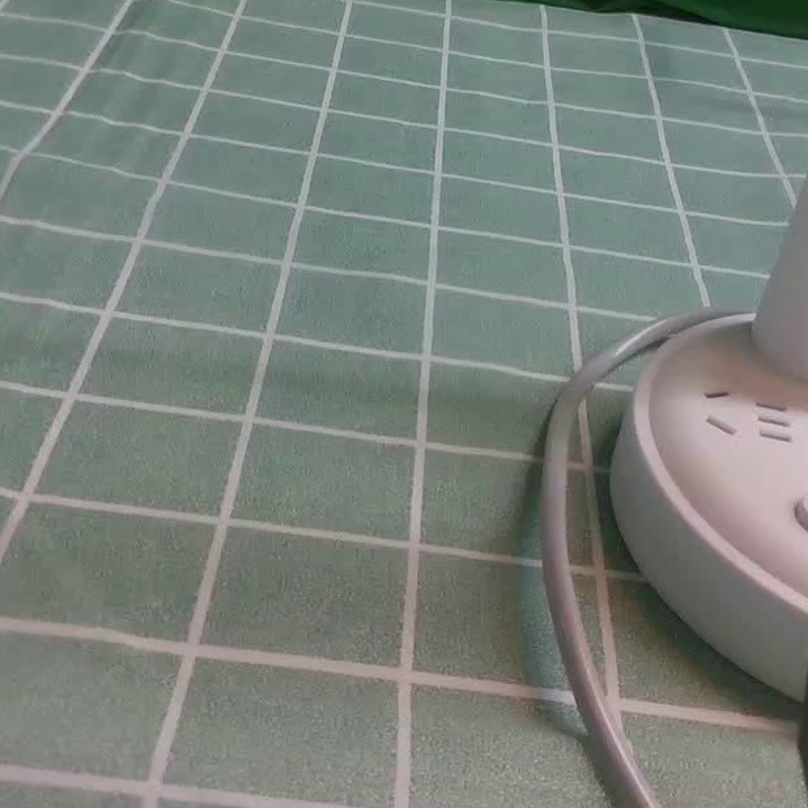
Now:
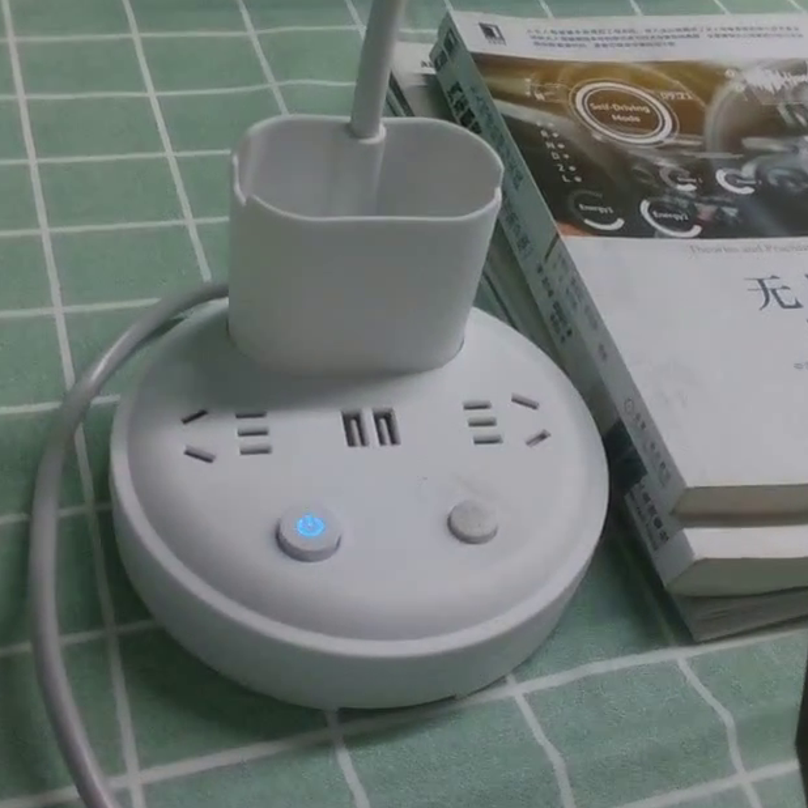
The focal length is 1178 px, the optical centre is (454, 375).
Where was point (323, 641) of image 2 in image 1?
out of view
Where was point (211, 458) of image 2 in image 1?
[731, 431]
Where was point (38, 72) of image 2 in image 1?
[571, 131]
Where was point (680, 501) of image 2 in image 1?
out of view
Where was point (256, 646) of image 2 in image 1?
[762, 607]
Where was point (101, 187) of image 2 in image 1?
[619, 223]
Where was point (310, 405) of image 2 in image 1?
out of view
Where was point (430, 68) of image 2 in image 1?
out of view
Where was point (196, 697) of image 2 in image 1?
[679, 652]
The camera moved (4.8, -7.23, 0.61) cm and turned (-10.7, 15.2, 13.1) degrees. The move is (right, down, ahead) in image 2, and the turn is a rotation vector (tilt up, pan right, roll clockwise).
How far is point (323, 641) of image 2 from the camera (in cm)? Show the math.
Match in image 1: out of view, so can't triangulate
Estimated depth ≈ 27.8 cm
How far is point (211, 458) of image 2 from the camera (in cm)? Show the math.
Match in image 1: (731, 431)
Lens distortion: small
Without the rotation = (731, 431) rotated by (10.7, -15.2, -13.1) degrees = (397, 184)
Disparity in y = 184 − 458 = -274 px
Pixels from centre = 184 − 375 = -191 px
Depth = (focal length × move down − pixels from centre × move ahead) ÷ disparity = (1178 × (-7.23) − (-191) × 0.61) ÷ (-274) = (-8516.94 − (-116.51)) ÷ (-274) = -8400.43 ÷ (-274) = 30.7 cm
